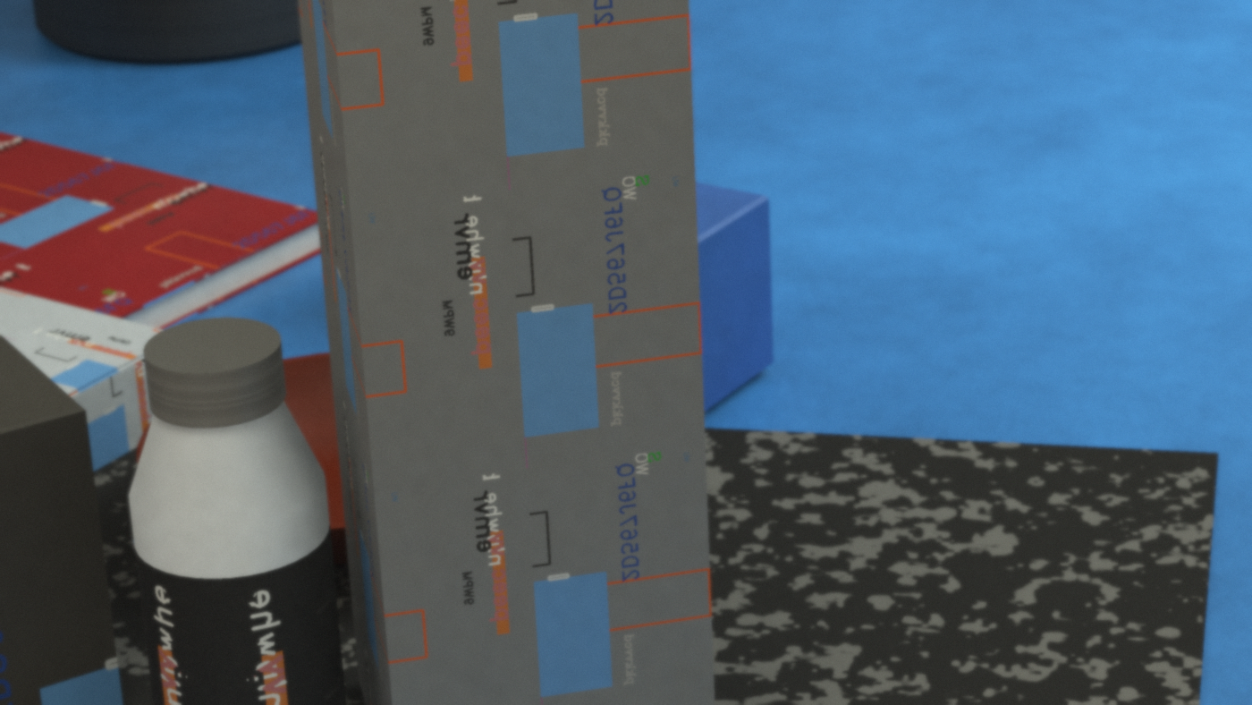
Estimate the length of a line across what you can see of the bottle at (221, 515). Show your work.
Physical size ≈ 4.3 cm
Endpoints: (132, 524), (327, 506)
Apparent size = √((327 - 132)² + (524 - 506)²) = 196 px
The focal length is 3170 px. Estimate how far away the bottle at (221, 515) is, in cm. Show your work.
Depth = focal length × physical size / apparent size = 3170 × 4.3 / 196 = 69.5 cm
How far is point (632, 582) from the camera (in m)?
0.704
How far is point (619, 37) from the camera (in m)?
0.653
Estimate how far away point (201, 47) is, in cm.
121.9
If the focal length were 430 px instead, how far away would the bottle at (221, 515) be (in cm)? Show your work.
Depth = focal length × physical size / apparent size = 430 × 4.3 / 196 = 9.4 cm
